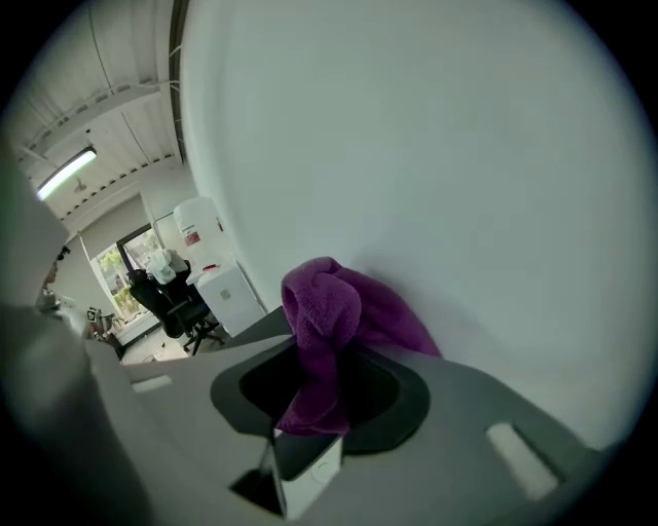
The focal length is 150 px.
What's the camera's distance to the spot at pixel (453, 176), in centimeters? Number only.
6.2
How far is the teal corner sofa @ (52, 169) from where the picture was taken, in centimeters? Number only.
no teal corner sofa in this image
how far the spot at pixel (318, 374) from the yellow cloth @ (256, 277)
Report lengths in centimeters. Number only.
not in view
Locate any cloth with one point.
(332, 307)
